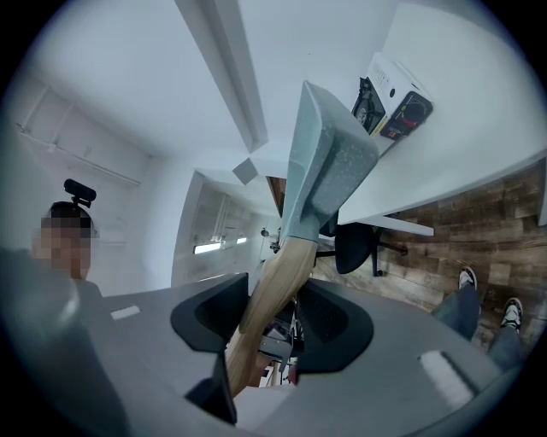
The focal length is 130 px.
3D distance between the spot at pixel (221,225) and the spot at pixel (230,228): 78.1 cm
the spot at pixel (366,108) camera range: 25.8 cm
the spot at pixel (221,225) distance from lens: 345.2 cm
